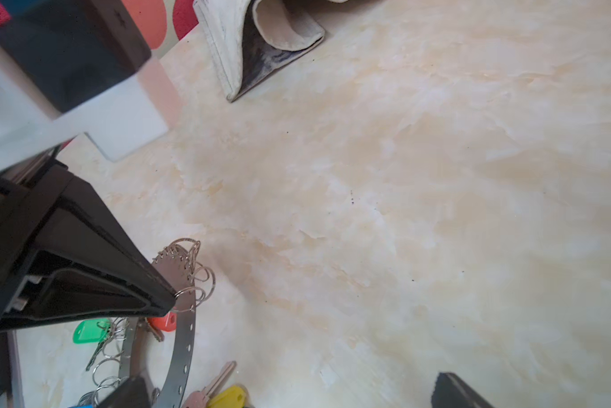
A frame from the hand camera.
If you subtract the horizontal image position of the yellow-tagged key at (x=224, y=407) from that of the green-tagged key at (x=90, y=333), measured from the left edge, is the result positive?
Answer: No.
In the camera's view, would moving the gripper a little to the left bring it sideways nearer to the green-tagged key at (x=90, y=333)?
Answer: Yes.
